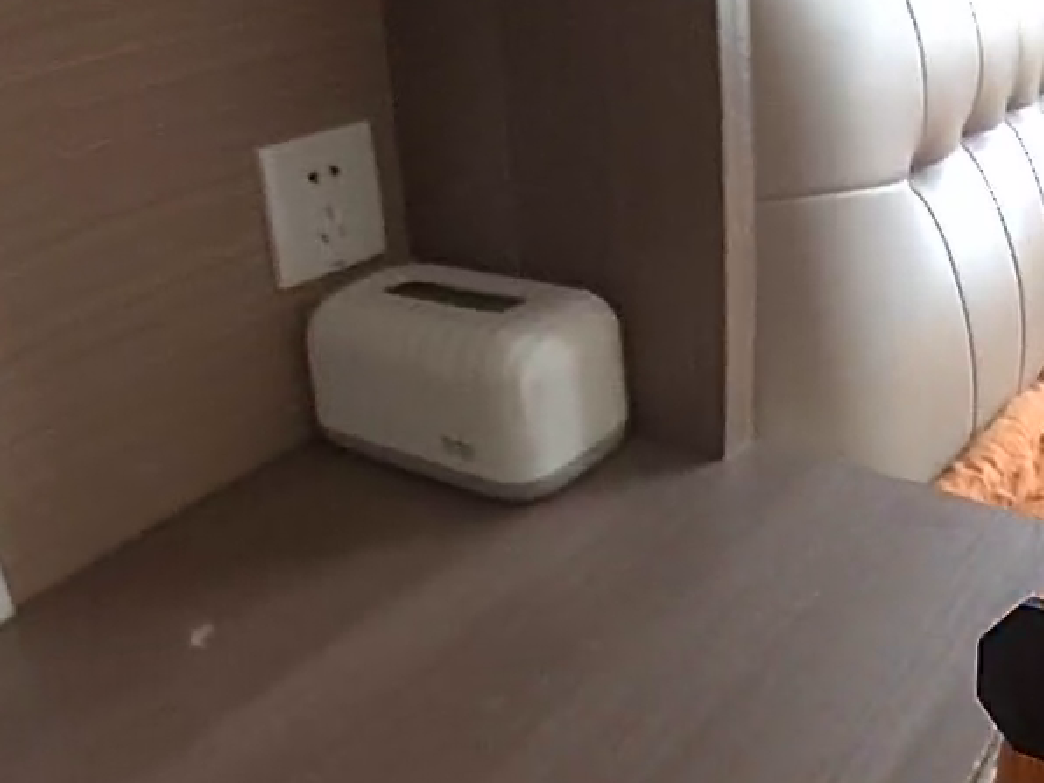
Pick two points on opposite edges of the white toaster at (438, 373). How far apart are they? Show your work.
True span ≈ 18.5 cm
Opposite edges: (307, 347), (626, 411)
Span in pixels = √((626 - 307)² + (411 - 347)²) = 325 px
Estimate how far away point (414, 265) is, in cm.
64.8
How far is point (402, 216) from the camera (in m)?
0.664
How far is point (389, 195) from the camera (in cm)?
65.0
